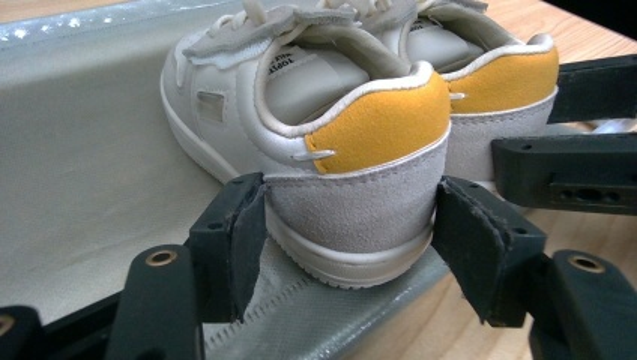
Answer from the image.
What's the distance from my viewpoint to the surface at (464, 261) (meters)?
Depth: 0.079 m.

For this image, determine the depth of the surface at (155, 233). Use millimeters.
Its depth is about 127 mm.

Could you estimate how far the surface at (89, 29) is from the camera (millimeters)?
206 mm.

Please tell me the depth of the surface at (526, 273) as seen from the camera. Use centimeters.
It's about 6.6 cm away.

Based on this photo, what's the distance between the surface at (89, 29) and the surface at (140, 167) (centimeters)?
It's about 12.7 cm.

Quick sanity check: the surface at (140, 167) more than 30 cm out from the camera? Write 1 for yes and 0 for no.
0

